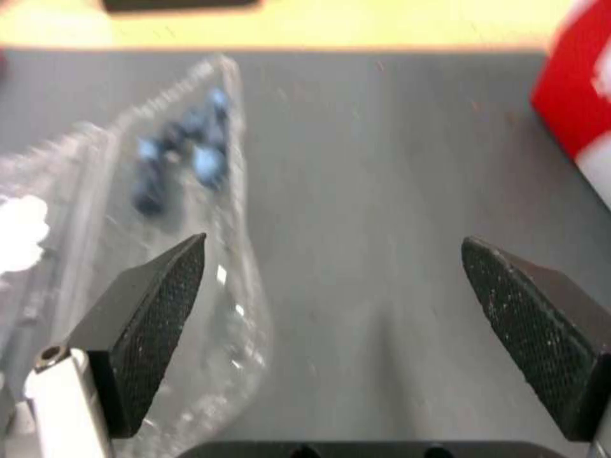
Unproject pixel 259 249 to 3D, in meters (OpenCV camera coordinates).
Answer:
(-0.030, 0.008, 0.202)

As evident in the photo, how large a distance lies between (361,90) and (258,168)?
131 mm

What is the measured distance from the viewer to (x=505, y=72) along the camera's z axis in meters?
0.32

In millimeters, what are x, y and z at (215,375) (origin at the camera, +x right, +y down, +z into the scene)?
(-46, 55, 158)

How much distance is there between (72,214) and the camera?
230 millimetres

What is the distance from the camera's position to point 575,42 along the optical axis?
223 mm

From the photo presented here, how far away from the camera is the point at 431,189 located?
22.4 cm

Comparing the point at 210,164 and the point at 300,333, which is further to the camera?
the point at 210,164

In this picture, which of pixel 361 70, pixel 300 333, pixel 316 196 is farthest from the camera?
pixel 361 70

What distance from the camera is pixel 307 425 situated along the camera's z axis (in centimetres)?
14.3

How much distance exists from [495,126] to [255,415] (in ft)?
0.85

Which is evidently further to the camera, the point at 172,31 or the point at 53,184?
the point at 172,31

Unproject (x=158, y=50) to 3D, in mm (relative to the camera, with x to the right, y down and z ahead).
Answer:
(-187, -174, 388)

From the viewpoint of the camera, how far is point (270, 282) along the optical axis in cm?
18.8

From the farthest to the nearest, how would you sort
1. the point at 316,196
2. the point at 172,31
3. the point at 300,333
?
1. the point at 172,31
2. the point at 316,196
3. the point at 300,333

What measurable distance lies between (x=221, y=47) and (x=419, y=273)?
1.070 feet

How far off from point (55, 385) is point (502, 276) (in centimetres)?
11.7

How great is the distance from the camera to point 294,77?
0.33 metres

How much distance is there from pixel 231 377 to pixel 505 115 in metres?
0.28

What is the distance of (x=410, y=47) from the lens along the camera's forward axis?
0.35 meters

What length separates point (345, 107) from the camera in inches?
11.43

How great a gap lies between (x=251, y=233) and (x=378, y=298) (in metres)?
0.09
